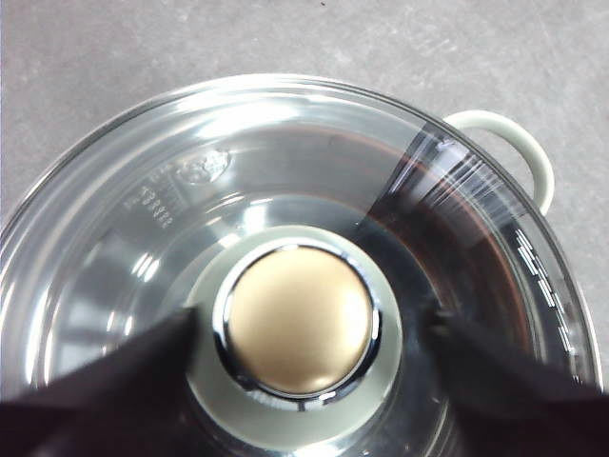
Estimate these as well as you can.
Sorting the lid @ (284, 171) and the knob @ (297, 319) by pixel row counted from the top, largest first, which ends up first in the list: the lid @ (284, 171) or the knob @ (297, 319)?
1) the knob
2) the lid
1
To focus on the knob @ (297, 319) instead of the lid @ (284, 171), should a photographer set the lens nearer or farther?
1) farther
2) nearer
2
